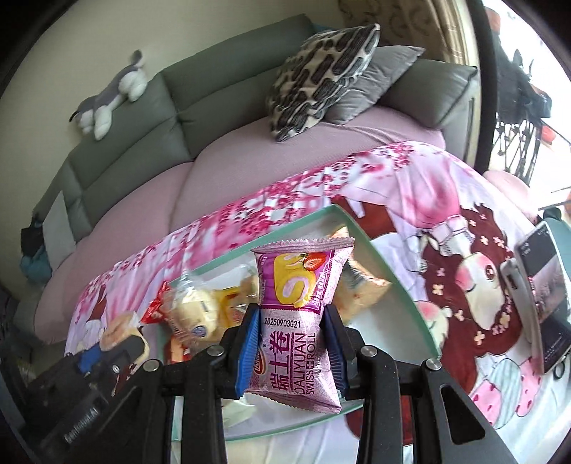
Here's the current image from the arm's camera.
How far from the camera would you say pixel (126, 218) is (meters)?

0.644 meters

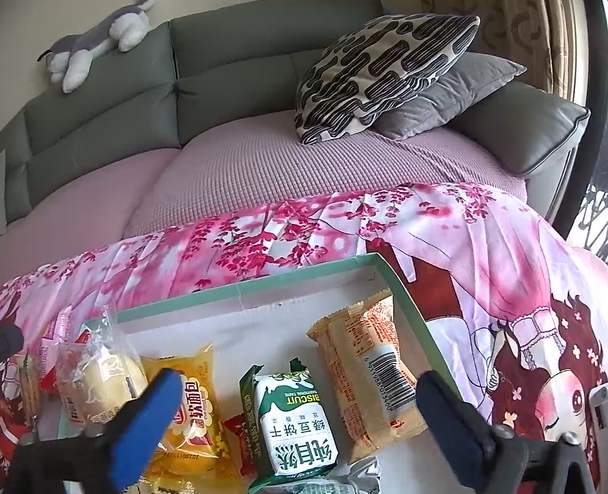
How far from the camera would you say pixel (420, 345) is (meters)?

0.172 meters

